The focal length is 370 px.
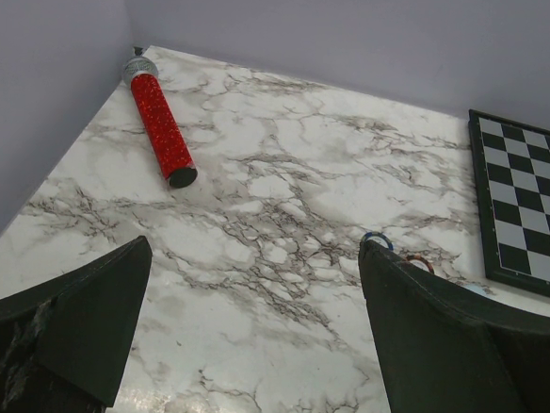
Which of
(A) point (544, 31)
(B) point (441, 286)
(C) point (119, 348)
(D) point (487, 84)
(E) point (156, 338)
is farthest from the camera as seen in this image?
(D) point (487, 84)

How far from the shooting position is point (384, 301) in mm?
119

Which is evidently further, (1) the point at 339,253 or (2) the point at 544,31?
(2) the point at 544,31

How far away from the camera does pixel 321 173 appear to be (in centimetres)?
50.4

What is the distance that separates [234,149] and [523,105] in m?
0.47

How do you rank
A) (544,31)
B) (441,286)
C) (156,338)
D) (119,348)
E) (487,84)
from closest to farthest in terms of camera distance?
(441,286), (119,348), (156,338), (544,31), (487,84)

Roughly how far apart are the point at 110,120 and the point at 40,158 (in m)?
0.10

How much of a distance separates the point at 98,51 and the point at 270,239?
396mm

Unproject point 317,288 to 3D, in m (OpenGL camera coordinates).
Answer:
(0.046, -0.088, -0.401)

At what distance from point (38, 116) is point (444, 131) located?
1.934ft

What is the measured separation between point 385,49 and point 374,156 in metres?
0.18

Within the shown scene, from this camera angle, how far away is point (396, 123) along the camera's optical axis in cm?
59.3

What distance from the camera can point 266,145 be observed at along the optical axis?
1.713 feet

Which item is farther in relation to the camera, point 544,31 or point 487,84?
point 487,84

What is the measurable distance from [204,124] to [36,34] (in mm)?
225

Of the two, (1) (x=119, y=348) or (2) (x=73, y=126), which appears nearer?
(1) (x=119, y=348)

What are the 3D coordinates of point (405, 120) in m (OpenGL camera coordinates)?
(0.213, 0.141, -0.602)

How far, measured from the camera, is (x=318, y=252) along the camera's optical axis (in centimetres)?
42.9

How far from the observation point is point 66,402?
8.8 centimetres

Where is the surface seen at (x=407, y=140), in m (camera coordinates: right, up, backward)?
(0.205, 0.101, -0.571)

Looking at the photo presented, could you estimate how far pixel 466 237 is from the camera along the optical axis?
0.47 metres

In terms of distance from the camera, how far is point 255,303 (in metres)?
0.38

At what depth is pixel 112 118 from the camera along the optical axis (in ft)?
1.68
